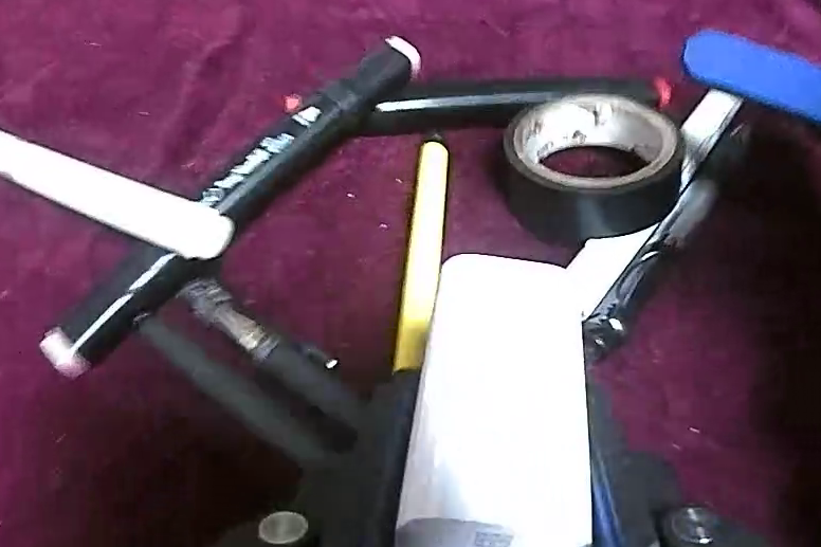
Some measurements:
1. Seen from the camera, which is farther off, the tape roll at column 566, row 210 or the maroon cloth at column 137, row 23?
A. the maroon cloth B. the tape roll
A
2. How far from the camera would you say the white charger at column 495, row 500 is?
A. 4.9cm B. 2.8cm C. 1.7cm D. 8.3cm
D
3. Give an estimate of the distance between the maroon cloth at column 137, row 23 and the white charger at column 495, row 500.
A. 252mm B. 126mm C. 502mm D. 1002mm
A
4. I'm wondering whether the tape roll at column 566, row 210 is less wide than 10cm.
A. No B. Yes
B
